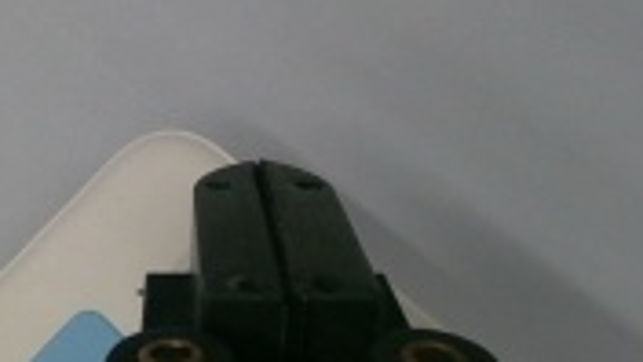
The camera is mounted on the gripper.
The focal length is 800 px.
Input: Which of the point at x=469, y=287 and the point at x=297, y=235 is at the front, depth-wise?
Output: point at x=297, y=235
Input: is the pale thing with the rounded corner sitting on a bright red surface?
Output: no, the surface is grey
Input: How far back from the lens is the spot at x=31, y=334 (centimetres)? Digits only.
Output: 11.4
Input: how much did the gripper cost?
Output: can't tell from the photo
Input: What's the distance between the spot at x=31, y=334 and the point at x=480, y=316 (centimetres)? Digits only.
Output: 7.5
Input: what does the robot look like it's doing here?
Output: it's hovering over a pale object with a rounded corner, but the exact task isn't clear.
